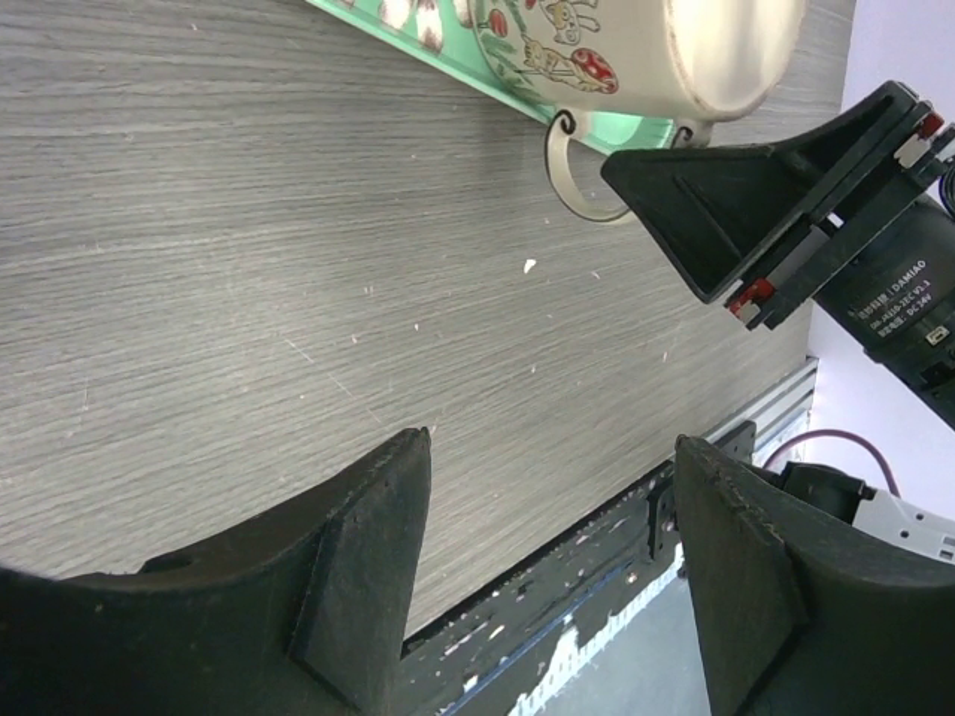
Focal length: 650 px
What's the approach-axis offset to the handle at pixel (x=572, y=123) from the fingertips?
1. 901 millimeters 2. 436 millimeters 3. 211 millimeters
3
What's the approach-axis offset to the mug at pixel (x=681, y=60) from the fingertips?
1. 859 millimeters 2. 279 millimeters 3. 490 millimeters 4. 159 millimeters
4
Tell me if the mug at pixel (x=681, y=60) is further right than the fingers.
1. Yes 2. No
1
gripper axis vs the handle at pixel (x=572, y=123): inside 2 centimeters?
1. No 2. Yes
1
